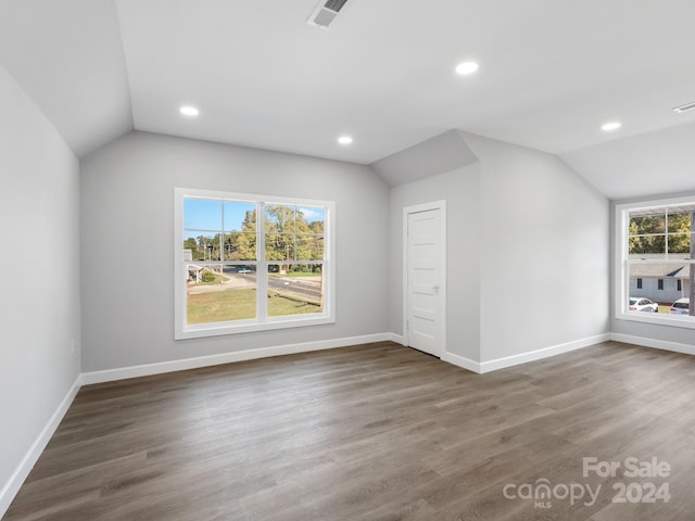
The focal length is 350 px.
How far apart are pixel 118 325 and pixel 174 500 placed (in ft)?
8.22

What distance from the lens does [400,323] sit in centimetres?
542

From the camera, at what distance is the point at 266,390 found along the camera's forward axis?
3.52 m

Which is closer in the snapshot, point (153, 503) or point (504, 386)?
point (153, 503)

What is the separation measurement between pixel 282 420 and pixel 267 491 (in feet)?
2.86

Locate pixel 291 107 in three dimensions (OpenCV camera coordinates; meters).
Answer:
(-0.54, -1.47, 3.36)

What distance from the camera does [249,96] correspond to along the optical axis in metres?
3.12

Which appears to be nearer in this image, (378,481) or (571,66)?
(378,481)

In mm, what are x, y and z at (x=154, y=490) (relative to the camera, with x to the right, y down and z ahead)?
(-1130, 1346, 2041)

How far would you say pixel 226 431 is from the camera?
2.72 meters

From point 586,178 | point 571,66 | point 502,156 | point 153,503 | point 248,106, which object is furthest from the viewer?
point 586,178

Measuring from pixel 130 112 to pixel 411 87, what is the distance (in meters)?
2.68

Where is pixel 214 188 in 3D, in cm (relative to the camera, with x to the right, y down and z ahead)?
(-165, -90, 432)

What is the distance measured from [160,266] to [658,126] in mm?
5768

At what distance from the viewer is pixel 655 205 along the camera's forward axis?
17.0ft

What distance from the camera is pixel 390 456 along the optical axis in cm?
238

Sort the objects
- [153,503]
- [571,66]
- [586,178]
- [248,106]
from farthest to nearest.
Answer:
[586,178] > [248,106] > [571,66] > [153,503]

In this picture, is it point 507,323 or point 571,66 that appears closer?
point 571,66

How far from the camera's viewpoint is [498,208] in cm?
422

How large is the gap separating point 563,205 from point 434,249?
193 cm

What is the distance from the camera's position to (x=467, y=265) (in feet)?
13.9

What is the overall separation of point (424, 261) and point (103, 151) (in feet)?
13.4

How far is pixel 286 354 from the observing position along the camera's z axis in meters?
4.75
